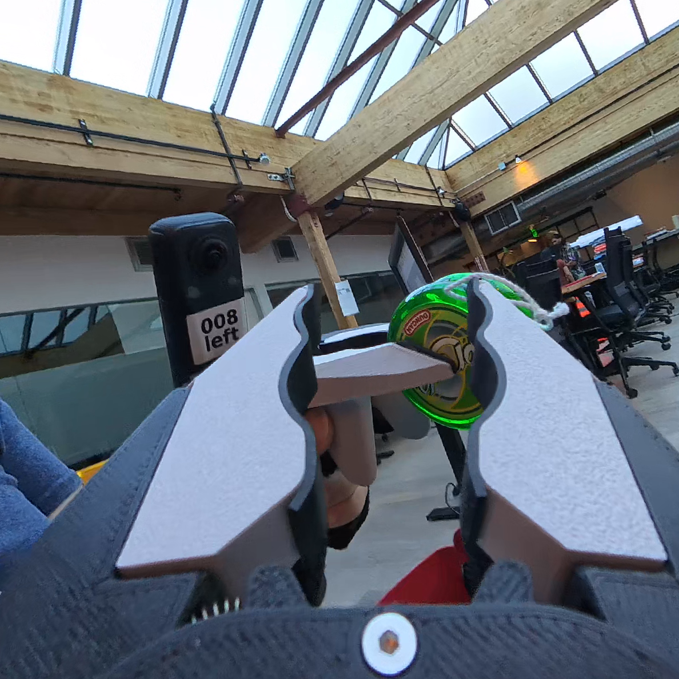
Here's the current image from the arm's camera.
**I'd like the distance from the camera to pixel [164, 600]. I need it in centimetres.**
around 6.3cm

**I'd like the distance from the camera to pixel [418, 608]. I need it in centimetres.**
around 5.4cm

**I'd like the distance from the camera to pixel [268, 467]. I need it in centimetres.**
around 7.8cm

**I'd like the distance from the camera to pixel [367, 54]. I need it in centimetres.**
around 484.8cm

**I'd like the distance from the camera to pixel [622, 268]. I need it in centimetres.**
around 303.5cm

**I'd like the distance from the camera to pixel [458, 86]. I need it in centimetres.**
around 427.4cm

